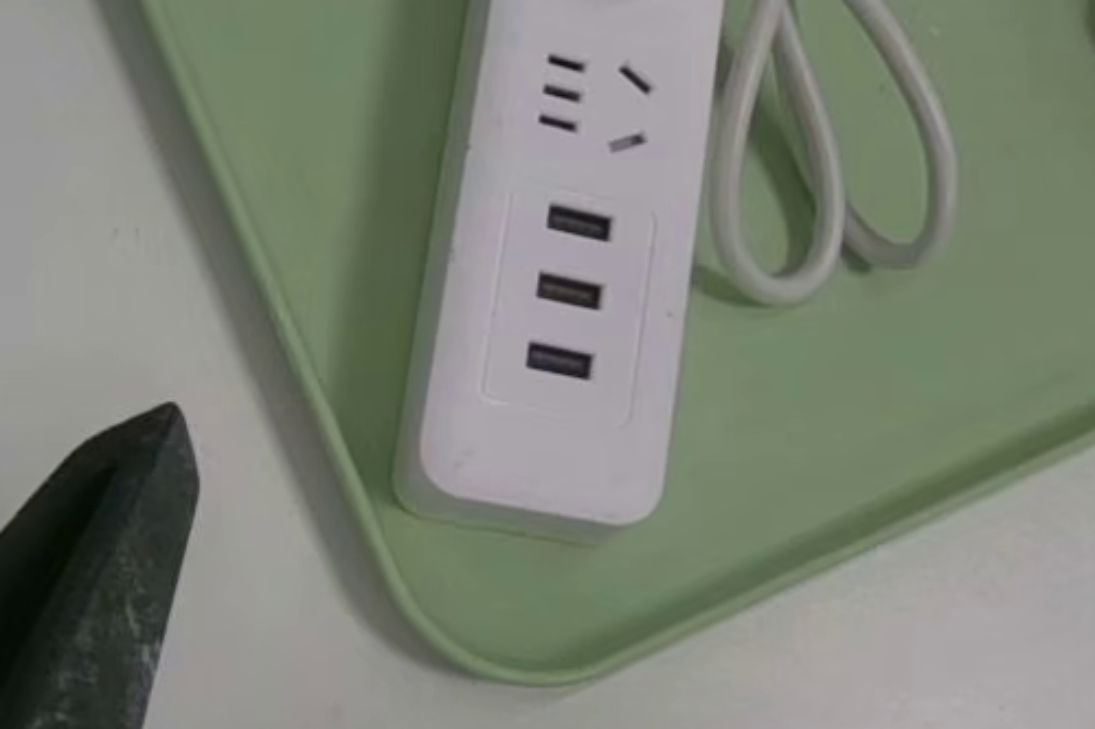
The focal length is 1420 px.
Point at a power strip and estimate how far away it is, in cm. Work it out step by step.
Position in the image: (573, 161)
Edge pixels: (460, 94), (708, 130)
Apparent span = √((708 - 460)² + (130 - 94)²) = 251 px
True span ≈ 5.0 cm
Depth = focal length · true span / apparent span = 1420 · 5.0 / 251 = 28.3 cm
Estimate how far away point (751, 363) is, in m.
0.314
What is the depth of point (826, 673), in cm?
31.3
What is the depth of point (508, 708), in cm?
29.2
